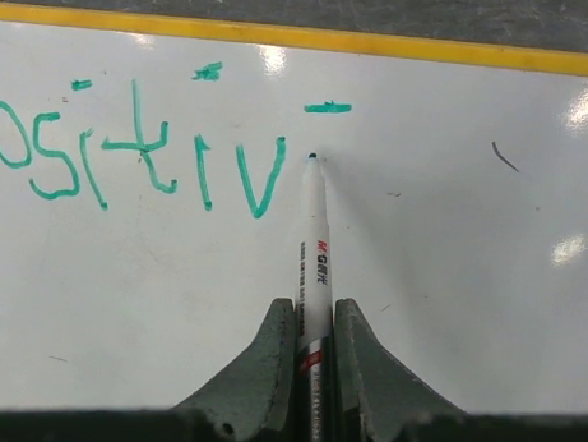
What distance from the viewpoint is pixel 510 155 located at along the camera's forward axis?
0.174 m

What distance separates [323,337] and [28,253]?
0.195 meters

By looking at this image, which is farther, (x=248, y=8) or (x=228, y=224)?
(x=248, y=8)

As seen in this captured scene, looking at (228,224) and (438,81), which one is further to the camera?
(228,224)

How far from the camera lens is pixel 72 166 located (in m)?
0.231

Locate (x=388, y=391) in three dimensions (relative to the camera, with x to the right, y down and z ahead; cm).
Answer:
(1.5, 2.7, 8.4)

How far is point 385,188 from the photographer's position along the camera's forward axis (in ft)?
0.631

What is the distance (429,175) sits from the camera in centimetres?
18.6

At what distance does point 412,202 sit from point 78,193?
13.9 cm

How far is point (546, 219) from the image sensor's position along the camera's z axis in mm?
179

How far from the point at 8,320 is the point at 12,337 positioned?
11 millimetres

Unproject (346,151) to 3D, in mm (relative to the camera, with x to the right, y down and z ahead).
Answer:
(18, -24, 192)

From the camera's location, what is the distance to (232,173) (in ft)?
0.687

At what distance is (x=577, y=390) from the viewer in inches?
7.91

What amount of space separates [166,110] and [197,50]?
26 millimetres

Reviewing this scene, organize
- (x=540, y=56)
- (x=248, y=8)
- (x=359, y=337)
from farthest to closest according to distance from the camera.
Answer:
(x=248, y=8), (x=540, y=56), (x=359, y=337)

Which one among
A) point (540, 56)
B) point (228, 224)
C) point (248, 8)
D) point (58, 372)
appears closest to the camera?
point (540, 56)

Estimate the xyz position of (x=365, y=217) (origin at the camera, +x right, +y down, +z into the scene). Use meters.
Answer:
(0.026, -0.001, 0.199)

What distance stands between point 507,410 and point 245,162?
0.143 metres

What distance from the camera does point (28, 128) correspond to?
0.750 feet

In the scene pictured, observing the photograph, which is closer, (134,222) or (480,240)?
(480,240)

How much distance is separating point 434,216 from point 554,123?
49 millimetres

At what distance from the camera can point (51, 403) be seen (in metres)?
0.302
